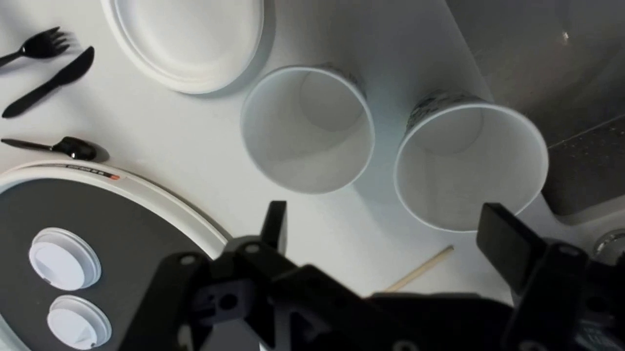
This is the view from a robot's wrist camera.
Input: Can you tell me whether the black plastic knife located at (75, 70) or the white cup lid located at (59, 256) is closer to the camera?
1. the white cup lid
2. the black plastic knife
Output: 2.
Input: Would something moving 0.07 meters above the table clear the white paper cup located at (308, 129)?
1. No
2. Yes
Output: 1.
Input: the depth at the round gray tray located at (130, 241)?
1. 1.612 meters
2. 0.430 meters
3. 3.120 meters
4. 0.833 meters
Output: 2.
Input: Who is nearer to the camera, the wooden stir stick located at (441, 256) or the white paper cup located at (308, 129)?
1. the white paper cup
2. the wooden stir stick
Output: 1.
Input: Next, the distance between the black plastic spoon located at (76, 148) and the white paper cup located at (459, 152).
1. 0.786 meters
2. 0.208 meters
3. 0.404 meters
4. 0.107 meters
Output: 3.
